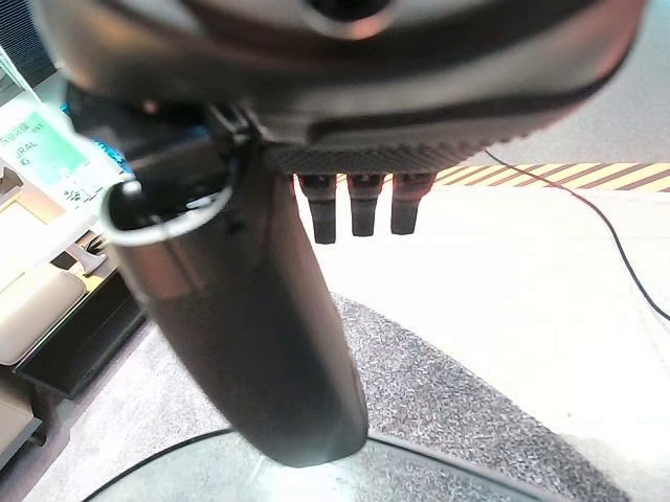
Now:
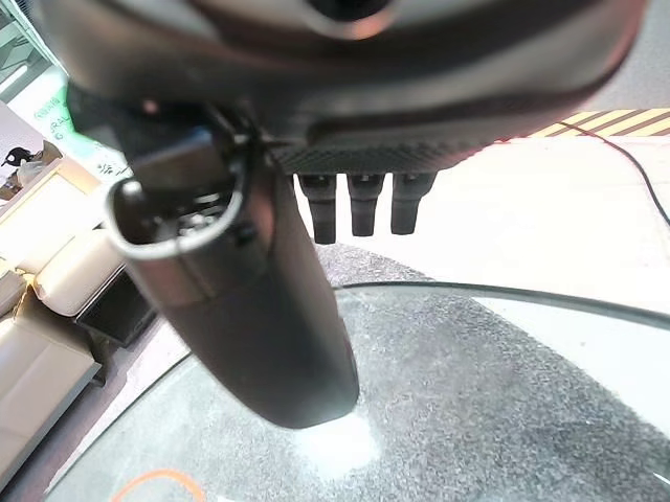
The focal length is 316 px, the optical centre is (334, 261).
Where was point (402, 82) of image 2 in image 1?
on the gripper
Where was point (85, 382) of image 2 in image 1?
[22, 441]
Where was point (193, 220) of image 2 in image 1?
moved
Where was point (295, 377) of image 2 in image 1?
on the gripper
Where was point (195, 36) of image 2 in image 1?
on the gripper
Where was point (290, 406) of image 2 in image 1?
on the gripper
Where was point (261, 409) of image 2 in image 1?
on the gripper
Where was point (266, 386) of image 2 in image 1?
on the gripper
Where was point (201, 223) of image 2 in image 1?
moved
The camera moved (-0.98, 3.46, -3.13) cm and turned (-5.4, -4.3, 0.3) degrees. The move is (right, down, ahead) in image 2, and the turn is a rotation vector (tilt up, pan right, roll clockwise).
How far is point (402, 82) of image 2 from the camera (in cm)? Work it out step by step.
Same point in image 1: it moves with the camera, so can't triangulate
Depth ≈ 4.9 cm
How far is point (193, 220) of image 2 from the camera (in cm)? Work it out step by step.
Same point in image 1: it moved, so can't triangulate
Depth ≈ 5.6 cm
